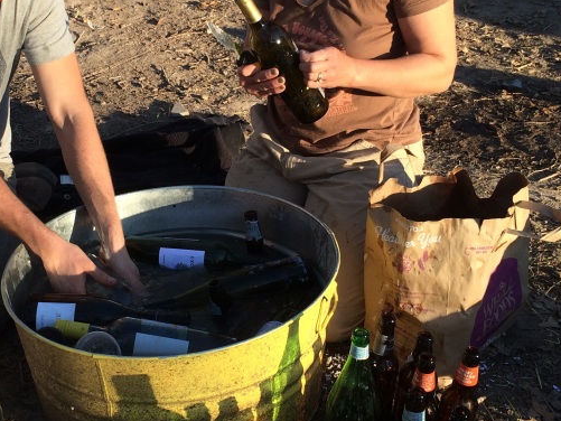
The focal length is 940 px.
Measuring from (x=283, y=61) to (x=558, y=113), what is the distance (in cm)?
218

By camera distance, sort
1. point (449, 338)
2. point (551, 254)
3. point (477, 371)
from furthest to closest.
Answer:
1. point (551, 254)
2. point (449, 338)
3. point (477, 371)

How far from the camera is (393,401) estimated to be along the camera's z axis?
3.04m

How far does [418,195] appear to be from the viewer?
11.3 feet

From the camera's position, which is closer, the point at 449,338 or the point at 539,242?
the point at 449,338

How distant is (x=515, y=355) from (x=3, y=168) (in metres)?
2.12

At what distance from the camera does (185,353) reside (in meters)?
2.74

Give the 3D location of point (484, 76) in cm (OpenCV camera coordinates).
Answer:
(117, -77, 550)

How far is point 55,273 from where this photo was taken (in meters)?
2.96

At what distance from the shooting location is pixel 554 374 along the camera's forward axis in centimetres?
351

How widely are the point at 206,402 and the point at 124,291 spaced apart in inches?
22.0

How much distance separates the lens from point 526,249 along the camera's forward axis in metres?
3.40

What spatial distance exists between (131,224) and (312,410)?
0.92m

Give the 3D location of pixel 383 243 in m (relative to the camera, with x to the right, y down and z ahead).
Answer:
(0.34, 0.11, 3.15)

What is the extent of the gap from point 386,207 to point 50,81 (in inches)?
52.2

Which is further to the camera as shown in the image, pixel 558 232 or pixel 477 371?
pixel 558 232

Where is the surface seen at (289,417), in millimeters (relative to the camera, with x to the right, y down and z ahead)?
(25, 653, 3001)

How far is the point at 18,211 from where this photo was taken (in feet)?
9.86

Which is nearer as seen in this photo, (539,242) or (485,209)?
(485,209)

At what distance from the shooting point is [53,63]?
3.45 m

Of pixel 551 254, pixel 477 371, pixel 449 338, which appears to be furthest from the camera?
pixel 551 254

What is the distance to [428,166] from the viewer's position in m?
4.67

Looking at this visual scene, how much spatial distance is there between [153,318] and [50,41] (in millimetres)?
1170
